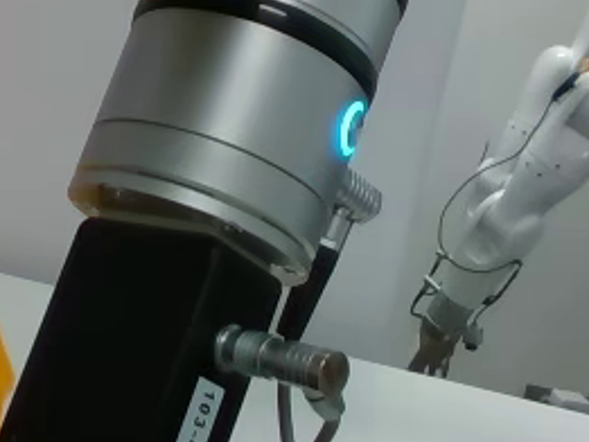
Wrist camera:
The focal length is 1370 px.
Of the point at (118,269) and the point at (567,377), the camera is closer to the point at (118,269).
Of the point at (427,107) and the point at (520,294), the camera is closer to the point at (427,107).
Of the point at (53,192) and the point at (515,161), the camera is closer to the point at (53,192).
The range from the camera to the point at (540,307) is 2.72 m.
